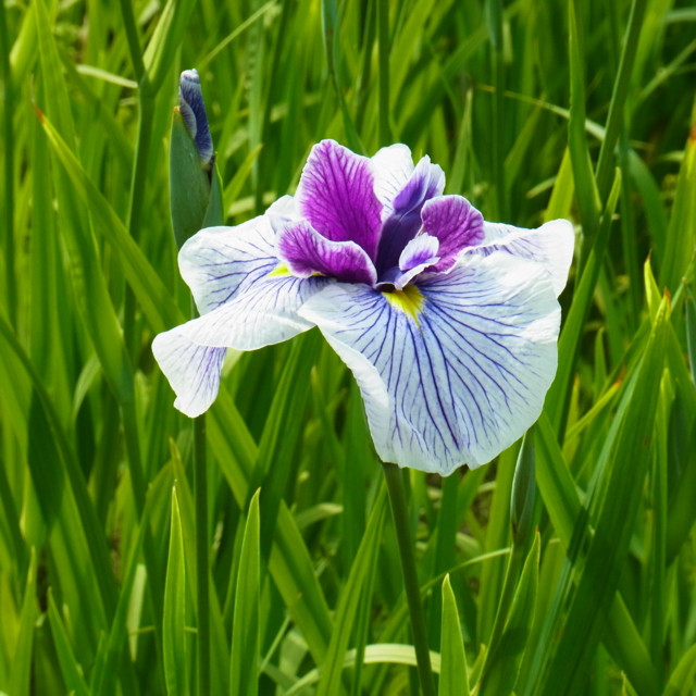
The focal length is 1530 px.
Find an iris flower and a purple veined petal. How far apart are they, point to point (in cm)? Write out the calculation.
Iris flower: at (385, 303), depth ≈ 51.7 cm
Purple veined petal: at (448, 358), depth ≈ 49.2 cm
Gap across the image ≈ 2.7 cm
Depth gap = 51.7 − 49.2 = 2.5 cm
Total distance = √(gap across the image² + depth gap²) = √(2.7² + 2.5²) = 3.7 cm
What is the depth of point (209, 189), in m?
0.568
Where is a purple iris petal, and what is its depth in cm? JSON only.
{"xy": [340, 196], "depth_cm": 54.6}
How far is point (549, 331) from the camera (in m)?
0.488
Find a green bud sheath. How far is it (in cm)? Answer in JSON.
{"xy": [190, 185], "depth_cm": 56.4}
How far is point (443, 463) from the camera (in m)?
0.481
